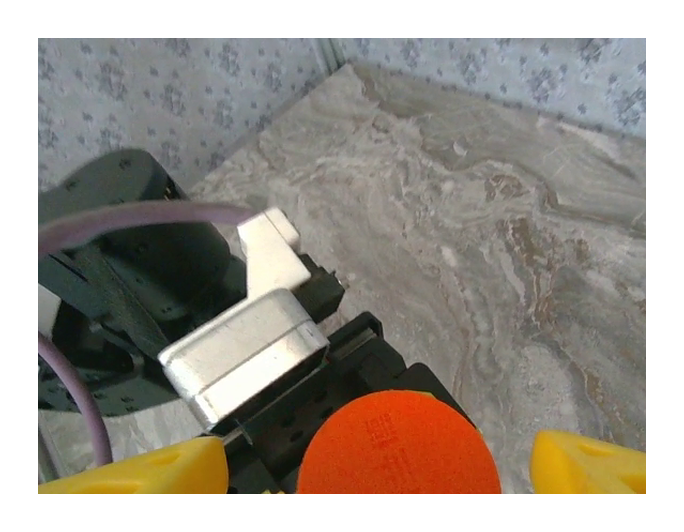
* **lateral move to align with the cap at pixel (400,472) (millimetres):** right by 5
